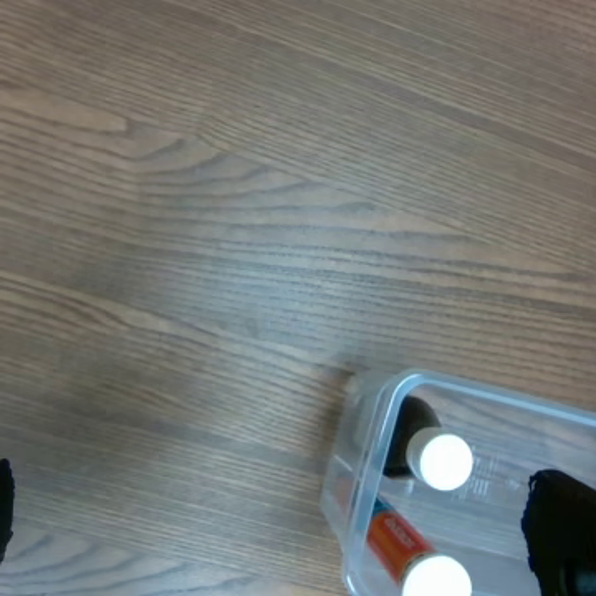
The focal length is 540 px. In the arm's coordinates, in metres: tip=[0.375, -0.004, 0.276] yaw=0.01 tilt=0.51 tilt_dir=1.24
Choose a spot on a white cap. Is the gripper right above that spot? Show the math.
White cap: pixel (439, 456)
Where the gripper would land: (189, 357)
Gap right in the picture ≈ 0.125 m
Gap up in the picture ≈ -0.041 m
Picture right, in the arm's axes = (cos(yaw), sin(yaw)) = (cos(0.01), sin(0.01)) = (1.000, 0.010)
Picture up, in the arm's axes = (-sin(yaw), cos(yaw)) = (-0.010, 1.000)
Move = gap right · picture right + gap up · picture up = 0.125 · (1.000, 0.010) + (-0.041) · (-0.010, 1.000) = (0.125, -0.040) m
Goal = tip + move = (0.375, -0.004) + (0.125, -0.040) = (0.500, -0.044) m
Length of the move = √(0.125² + (-0.040)²) = 0.131 m
Lined up (within 0.02 m)? 0.131 ≥ 0.02, so no
